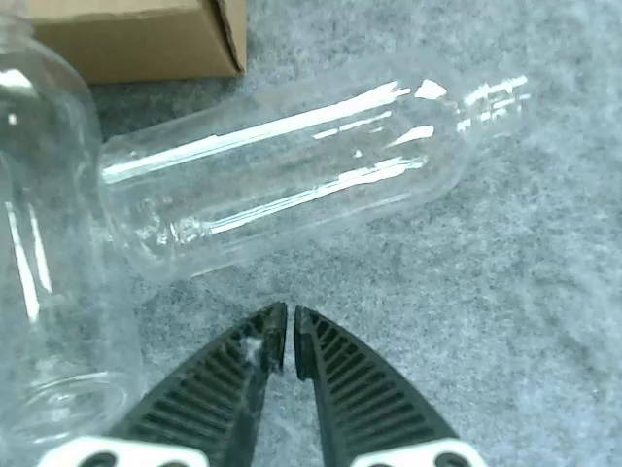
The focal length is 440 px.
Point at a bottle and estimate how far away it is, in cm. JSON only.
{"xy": [206, 190], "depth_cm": 14.3}
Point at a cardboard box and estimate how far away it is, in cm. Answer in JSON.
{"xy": [115, 41], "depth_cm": 11.9}
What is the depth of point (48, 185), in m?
0.143
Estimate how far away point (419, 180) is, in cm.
14.0
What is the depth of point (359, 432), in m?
0.081
